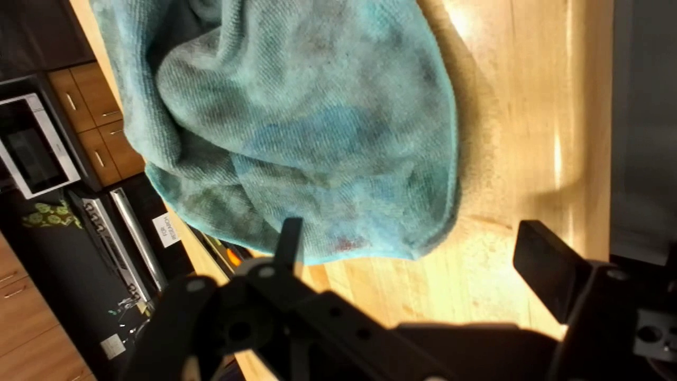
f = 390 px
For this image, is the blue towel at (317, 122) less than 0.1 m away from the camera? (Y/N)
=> N
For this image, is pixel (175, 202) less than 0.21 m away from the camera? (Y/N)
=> N
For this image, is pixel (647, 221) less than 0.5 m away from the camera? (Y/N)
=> N
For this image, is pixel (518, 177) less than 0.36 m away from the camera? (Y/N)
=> Y
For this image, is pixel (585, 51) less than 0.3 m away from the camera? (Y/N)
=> Y
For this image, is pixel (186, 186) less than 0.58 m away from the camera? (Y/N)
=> Y
